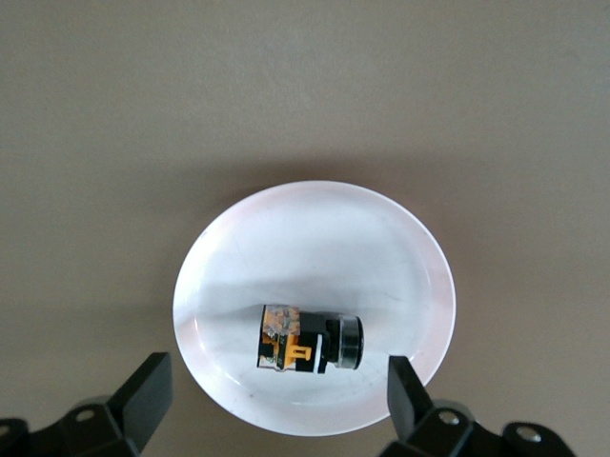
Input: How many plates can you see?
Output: I can see one plate.
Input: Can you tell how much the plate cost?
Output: No, I can't tell what the plate cost from a photo.
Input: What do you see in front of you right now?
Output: I see a round white plate on a plain greyish-beige surface, holding a small black, orange and clear component with a silvery ring near one end, with the dark fingers of my gripper at the bottom of the view.
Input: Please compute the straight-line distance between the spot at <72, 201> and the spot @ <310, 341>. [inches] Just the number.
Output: 7.0
